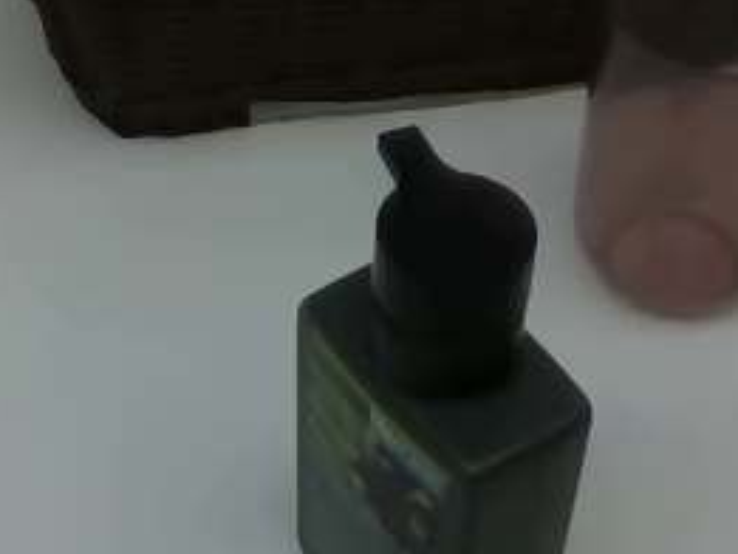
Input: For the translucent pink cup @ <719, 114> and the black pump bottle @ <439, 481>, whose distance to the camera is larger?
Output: translucent pink cup
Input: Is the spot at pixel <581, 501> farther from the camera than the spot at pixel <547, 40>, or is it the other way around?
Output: spot at pixel <547, 40>
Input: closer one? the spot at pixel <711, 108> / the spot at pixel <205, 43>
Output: spot at pixel <711, 108>
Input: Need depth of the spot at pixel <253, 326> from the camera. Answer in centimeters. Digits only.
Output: 49.1
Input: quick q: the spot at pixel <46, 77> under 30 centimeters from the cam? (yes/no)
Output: No.
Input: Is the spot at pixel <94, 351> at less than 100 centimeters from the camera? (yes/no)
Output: Yes.
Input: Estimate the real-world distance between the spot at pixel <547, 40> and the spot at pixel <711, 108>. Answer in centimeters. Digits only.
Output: 11.8
